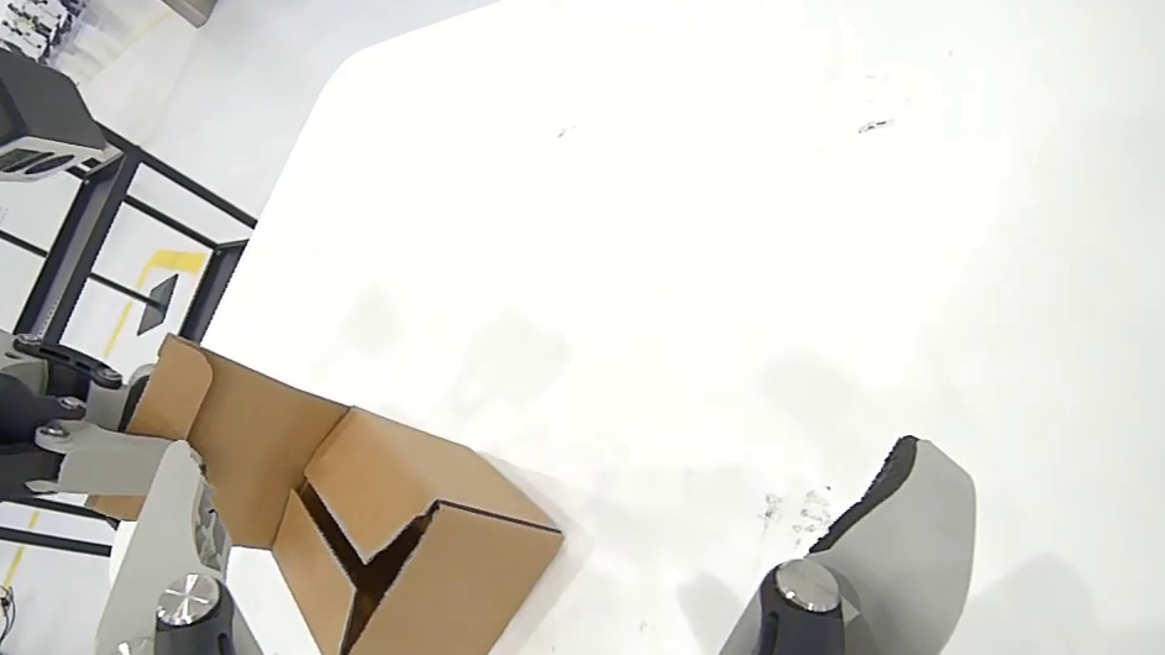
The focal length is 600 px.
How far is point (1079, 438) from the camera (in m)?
0.17
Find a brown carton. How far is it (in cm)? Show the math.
Location: (405, 551)
Edges: (299, 607), (372, 414)
Size in pixels = √((372 - 299)² + (607 - 414)²) = 206 px
Real size ≈ 8.3 cm
Distance from the camera = focal length · real size / size in pixels = 600 · 8.3 / 206 = 24.2 cm
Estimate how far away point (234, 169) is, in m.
2.59
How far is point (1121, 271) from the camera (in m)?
0.18
